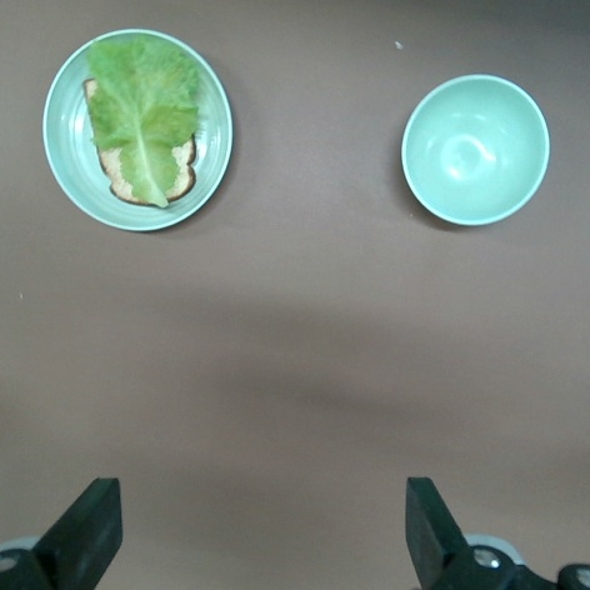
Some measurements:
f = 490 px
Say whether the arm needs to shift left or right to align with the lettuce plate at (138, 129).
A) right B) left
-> B) left
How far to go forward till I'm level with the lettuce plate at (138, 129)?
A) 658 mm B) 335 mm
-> B) 335 mm
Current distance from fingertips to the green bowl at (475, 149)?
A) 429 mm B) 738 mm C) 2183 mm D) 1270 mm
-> A) 429 mm
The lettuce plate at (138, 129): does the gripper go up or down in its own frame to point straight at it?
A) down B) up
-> B) up
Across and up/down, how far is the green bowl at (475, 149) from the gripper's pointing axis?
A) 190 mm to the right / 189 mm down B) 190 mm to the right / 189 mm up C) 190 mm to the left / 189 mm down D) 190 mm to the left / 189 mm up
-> B) 190 mm to the right / 189 mm up
